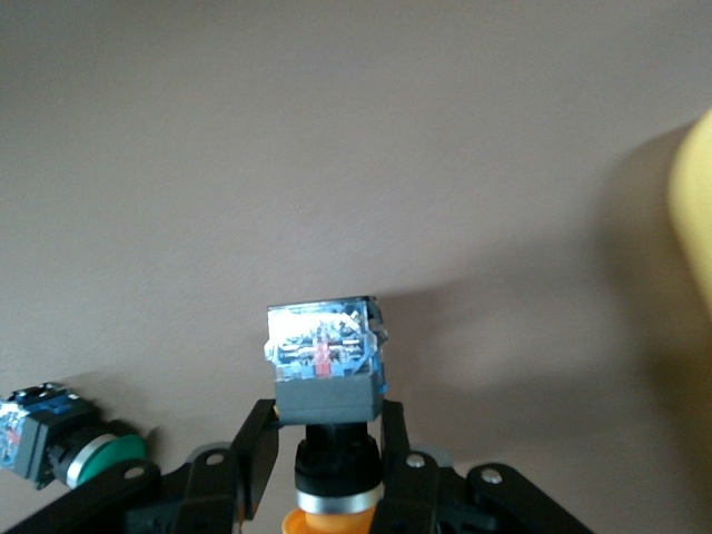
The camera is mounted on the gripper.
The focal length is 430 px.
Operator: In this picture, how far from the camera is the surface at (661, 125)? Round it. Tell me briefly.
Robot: 17 centimeters from the camera.
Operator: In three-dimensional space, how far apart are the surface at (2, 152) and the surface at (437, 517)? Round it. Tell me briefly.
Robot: roughly 30 centimeters
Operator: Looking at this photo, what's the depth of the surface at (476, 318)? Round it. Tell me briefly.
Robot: About 19 centimeters.
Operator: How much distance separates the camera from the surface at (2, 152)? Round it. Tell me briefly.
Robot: Roughly 25 centimeters.
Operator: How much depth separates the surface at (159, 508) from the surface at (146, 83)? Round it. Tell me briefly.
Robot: It's 12 centimeters farther away.
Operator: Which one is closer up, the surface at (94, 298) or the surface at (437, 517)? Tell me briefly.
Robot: Going with the surface at (437, 517).
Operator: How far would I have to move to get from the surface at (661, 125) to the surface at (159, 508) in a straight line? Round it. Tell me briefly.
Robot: They're about 21 centimeters apart.
